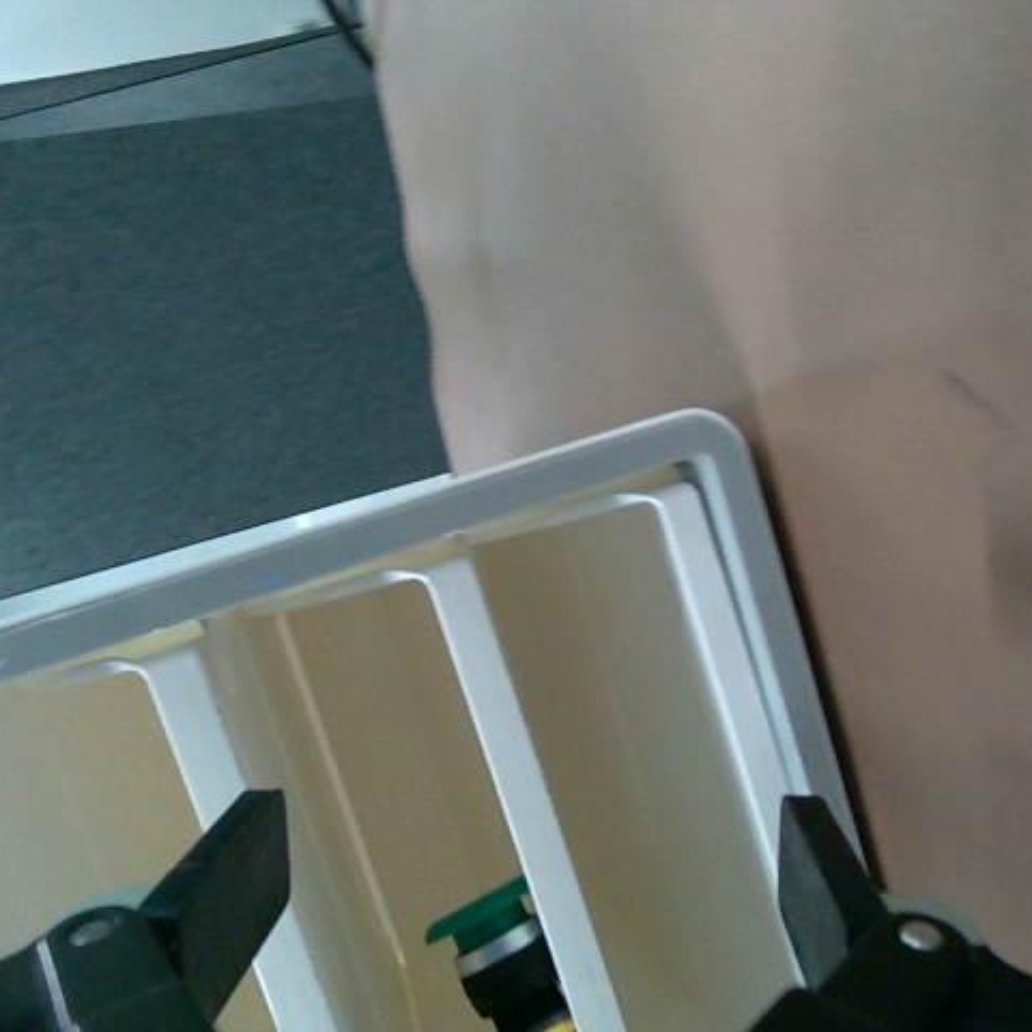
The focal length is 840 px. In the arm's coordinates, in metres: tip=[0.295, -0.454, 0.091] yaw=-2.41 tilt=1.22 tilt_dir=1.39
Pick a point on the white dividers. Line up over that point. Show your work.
White dividers: pixel (514, 753)
Where the gripper would land: (921, 666)
Error right in the image ≈ -0.040 m
Error up in the image ≈ -0.030 m
Image right, in the arm's axes = (cos(yaw), sin(yaw)) = (cos(-2.41), sin(-2.41)) = (-0.744, -0.668)
Image up, in the arm's axes = (-sin(yaw), cos(yaw)) = (0.668, -0.744)
Move = error right * image right + error up * image up = -0.040 * (-0.744, -0.668) + (-0.030) * (0.668, -0.744) = (0.010, 0.049) m
New position = tip + move = (0.295, -0.454) + (0.010, 0.049) = (0.305, -0.405) m
Length of the move = sqrt(0.010^2 + 0.049^2) = 0.050 m
Lined up before the move (within 0.02 m)? 0.050 >= 0.02, so no
